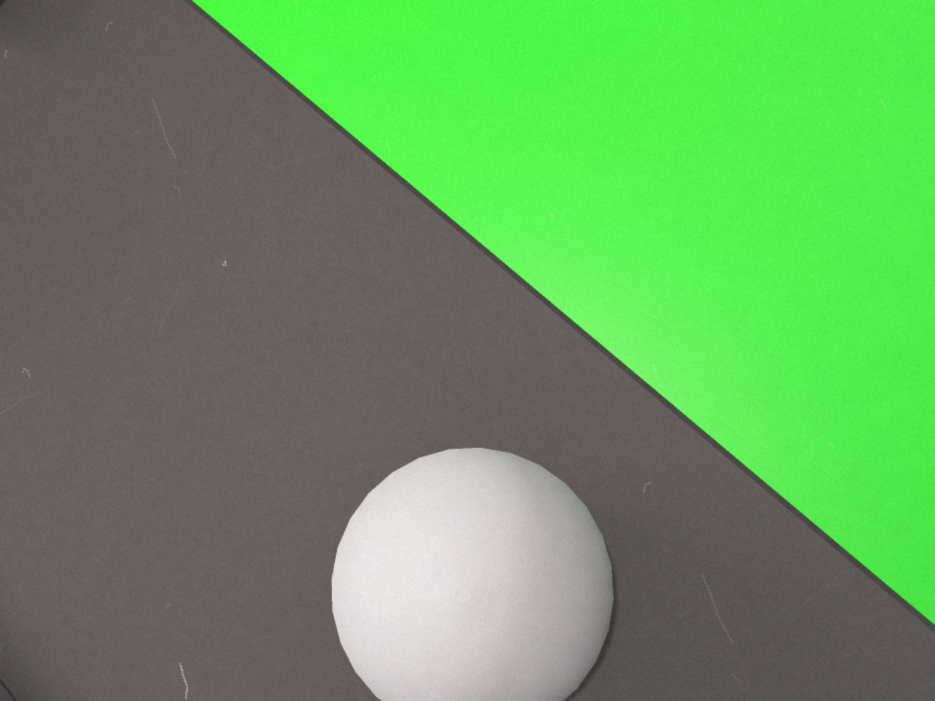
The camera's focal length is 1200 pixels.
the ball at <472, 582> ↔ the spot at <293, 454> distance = 4 inches.
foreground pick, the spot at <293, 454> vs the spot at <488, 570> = The spot at <488, 570>.
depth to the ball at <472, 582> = 10 inches.
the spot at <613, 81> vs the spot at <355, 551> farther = The spot at <613, 81>.
